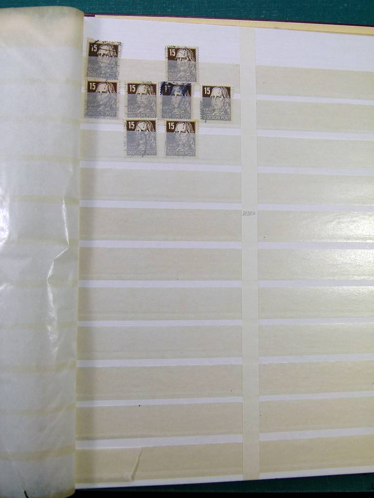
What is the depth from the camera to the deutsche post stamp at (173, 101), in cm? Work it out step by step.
Opposite edges: (176, 83), (176, 119)
True size parallel to the image plane ≈ 2.3 cm
Size in the image = 119 - 83 = 36 px
Focal length ≈ 470 px
Distance from the camera = focal length * true size / size in the image = 470 * 2.3 / 36 = 30.0 cm
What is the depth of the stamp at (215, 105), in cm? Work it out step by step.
Opposite edges: (215, 86), (215, 121)
True size parallel to the image plane ≈ 2.3 cm
Size in the image = 121 - 86 = 35 px
Distance from the camera = focal length * true size / size in the image = 470 * 2.3 / 35 = 30.9 cm
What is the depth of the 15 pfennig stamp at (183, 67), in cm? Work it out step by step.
Opposite edges: (181, 46), (181, 83)
True size parallel to the image plane ≈ 2.4 cm
Size in the image = 83 - 46 = 37 px
Distance from the camera = focal length * true size / size in the image = 470 * 2.4 / 37 = 30.5 cm
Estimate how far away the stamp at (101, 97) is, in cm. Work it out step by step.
Opposite edges: (101, 81), (101, 118)
True size parallel to the image plane ≈ 2.4 cm
Size in the image = 118 - 81 = 37 px
Distance from the camera = focal length * true size / size in the image = 470 * 2.4 / 37 = 30.5 cm
